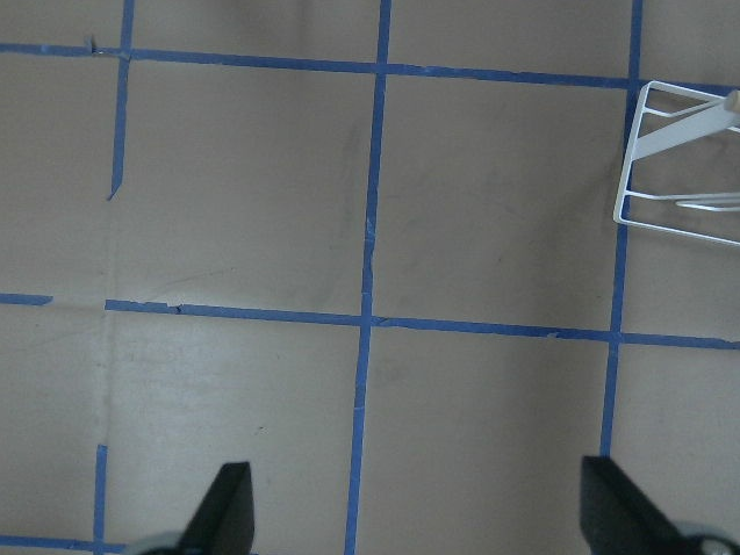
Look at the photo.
Prompt: I want to know how far the point at (523, 226) is from the point at (460, 80). (Unit: mm)
Response: approx. 150 mm

Prompt: Looking at this photo, what's the depth of the point at (431, 129)? (Unit: mm)
Response: approx. 511 mm

Prompt: Distance of the point at (213, 466) from the lens? (Unit: mm)
Response: approx. 523 mm

